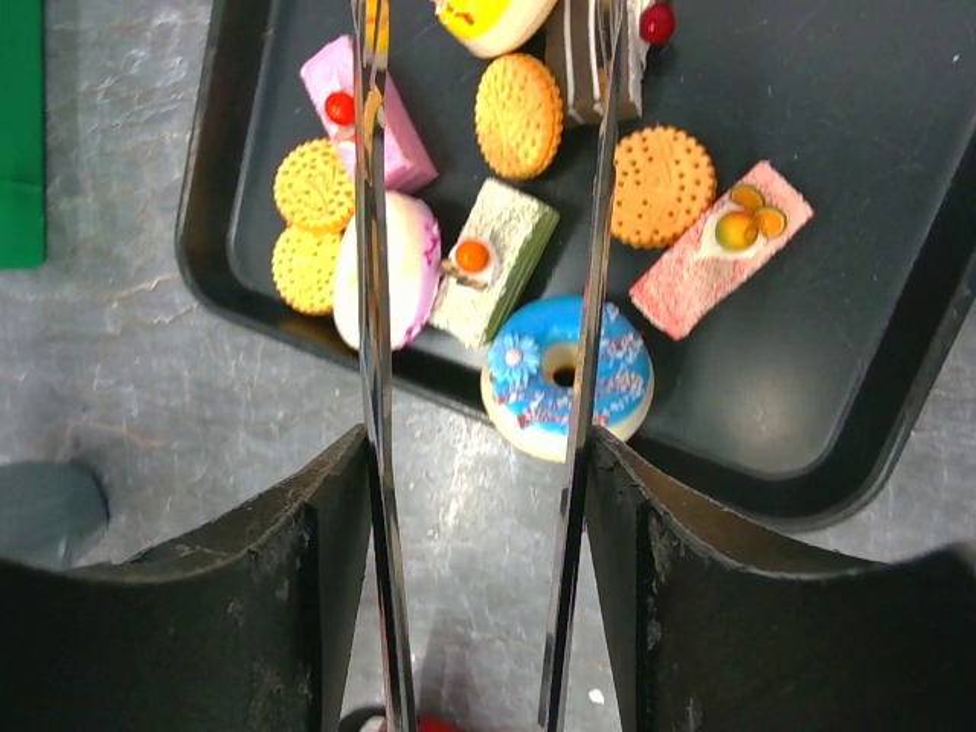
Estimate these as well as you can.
**If a cloth were dragged sideways across the view toward the right, which would be the final one it met, the blue-iced doughnut at pixel column 537, row 343 or the cake slice at pixel column 327, row 72?**
the blue-iced doughnut

**Which side of the photo, bottom or top, should a crop start from so that the cake slice at pixel column 327, row 72 disappears before the blue-iced doughnut at pixel column 537, row 343?**
top

**If the blue-iced doughnut at pixel column 537, row 343 were shoved straight away from the cake slice at pixel column 327, row 72, which way would it slide in the camera's view, right or left?**
right

